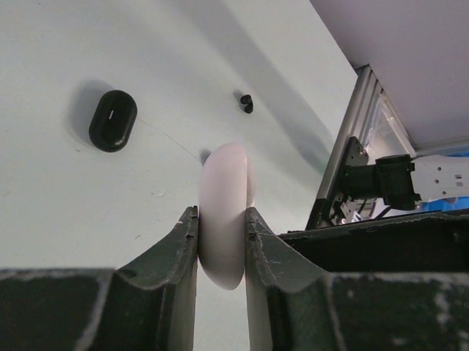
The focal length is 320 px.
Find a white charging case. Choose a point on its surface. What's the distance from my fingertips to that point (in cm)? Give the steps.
Where the fingertips would meet: pixel (224, 214), depth: about 14.9 cm
White charging case: pixel (226, 187), depth: about 13.6 cm
Forward = object depth - fingertip depth = 13.6 - 14.9 = -1.3 cm
Right of the fingertips: about 0.1 cm
Down from the fingertips: about -1.3 cm
Total distance = sqrt(forward^2 + right^2 + down^2) = sqrt((-1.3)^2 + 0.1^2 + (-1.3)^2) = 1.8 cm
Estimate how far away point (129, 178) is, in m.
0.343
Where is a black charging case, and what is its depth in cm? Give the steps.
Position in the image: (112, 120)
Edges: (102, 150), (123, 91)
Size in the image = sqrt((123 - 102)^2 + (150 - 91)^2) = 63 px
Actual size: about 6.5 cm
Depth = focal length * actual size / size in the image = 320 * 6.5 / 63 = 33.0 cm
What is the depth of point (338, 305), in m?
0.037
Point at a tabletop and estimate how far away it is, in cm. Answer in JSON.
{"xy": [0, 181], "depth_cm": 26.9}
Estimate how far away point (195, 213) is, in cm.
13.5
